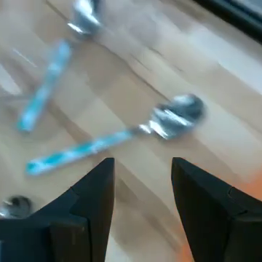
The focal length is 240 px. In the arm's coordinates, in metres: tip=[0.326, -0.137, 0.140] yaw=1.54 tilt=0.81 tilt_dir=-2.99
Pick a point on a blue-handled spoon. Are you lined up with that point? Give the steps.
Blue-handled spoon: pixel (112, 142)
Going straight down, the gripper lands at: (164, 206)
Offset right in the picture ≈ -0.052 m
Offset up in the picture ≈ 0.068 m
Picture right, in the arm's axes = (cos(yaw), sin(yaw)) = (cos(1.54), sin(1.54)) = (0.031, 1.000)
Picture up, in the arm's axes = (-sin(yaw), cos(yaw)) = (-1.000, 0.031)
Move = offset right × picture right + offset up × picture up = -0.052 × (0.031, 1.000) + 0.068 × (-1.000, 0.031) = (-0.070, -0.050) m
Goal = tip + move = (0.326, -0.137) + (-0.070, -0.050) = (0.256, -0.187) m
Distance to move = √((-0.070)² + (-0.050)²) = 0.086 m
Lined up (within 0.02 m)? 0.086 ≥ 0.02, so no
